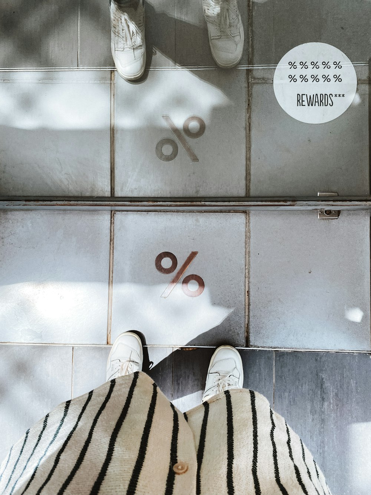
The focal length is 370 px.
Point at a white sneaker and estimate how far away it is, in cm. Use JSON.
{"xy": [223, 371], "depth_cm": 97.3}
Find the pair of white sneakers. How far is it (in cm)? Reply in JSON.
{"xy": [216, 372], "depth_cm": 98.2}
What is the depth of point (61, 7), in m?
1.06
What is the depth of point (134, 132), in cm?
103.8
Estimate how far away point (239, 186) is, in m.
1.03
